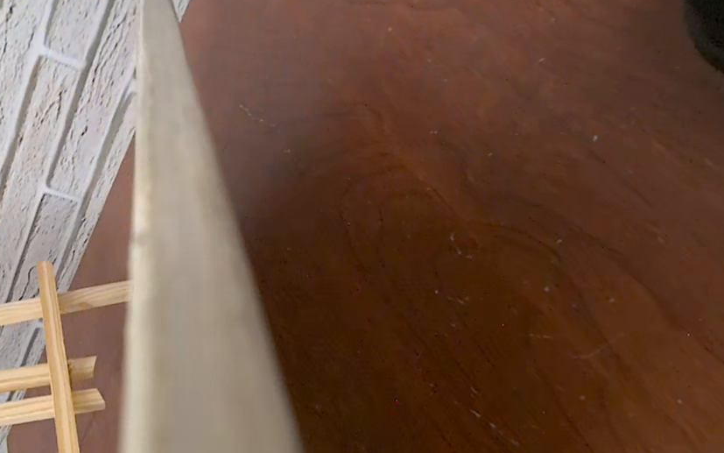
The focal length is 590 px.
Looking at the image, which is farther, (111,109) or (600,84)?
(111,109)

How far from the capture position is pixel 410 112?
33.6cm

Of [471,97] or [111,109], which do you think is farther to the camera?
[111,109]

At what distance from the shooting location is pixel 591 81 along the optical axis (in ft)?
0.909

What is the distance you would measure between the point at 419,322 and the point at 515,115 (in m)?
0.093

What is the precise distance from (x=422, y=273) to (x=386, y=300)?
0.074 feet

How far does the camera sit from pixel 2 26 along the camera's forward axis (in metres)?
0.454

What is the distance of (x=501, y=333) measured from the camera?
27.2cm

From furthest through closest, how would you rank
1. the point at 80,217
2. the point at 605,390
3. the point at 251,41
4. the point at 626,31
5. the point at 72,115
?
the point at 80,217 > the point at 72,115 > the point at 251,41 > the point at 626,31 > the point at 605,390

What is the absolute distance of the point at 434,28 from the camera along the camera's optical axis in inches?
13.35

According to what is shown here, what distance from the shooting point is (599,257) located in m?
0.256

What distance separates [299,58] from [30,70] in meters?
0.254

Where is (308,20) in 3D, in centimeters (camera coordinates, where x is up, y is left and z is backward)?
(12.5, 4.0, -41.7)

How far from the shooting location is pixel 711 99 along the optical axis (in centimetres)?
24.8

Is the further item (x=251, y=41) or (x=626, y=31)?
(x=251, y=41)

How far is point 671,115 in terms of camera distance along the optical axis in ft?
0.836

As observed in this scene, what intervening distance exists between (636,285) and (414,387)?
9.6 cm

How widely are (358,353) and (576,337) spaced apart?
10.5 centimetres

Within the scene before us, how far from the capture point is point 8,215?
0.533 meters

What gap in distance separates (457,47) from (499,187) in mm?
74

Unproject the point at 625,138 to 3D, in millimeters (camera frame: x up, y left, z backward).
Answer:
(27, -90, -263)

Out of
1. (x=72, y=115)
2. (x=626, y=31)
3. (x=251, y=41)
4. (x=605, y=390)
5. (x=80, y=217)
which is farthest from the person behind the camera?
(x=80, y=217)

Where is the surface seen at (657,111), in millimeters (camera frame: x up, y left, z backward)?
(35, -97, -258)
